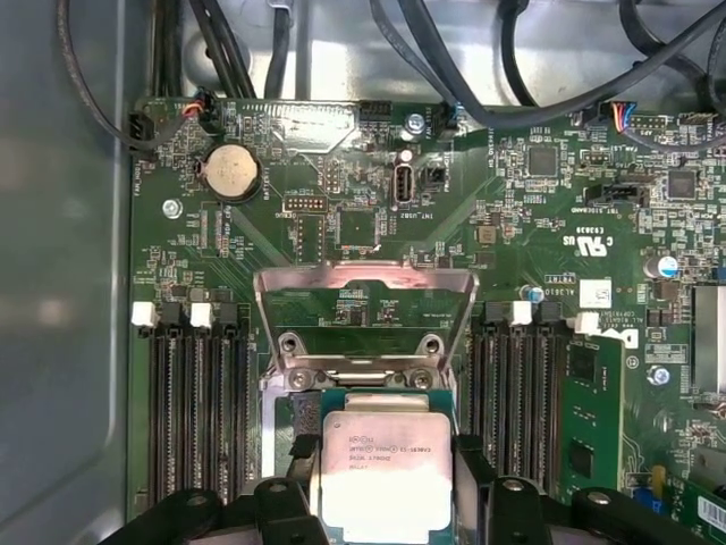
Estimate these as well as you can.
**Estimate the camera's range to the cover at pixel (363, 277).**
17.7 cm

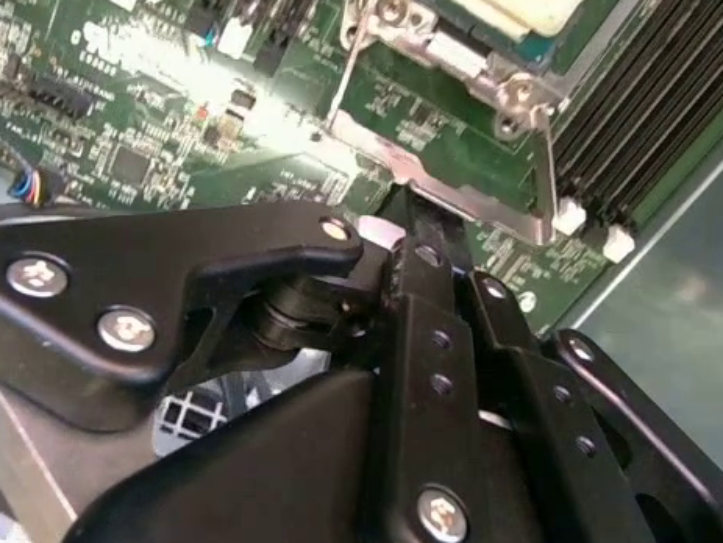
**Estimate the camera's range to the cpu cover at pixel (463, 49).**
17.6 cm

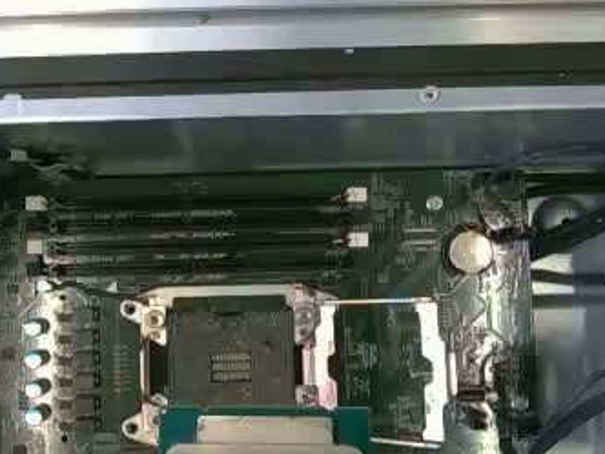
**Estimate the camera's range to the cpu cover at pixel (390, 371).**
34.5 cm

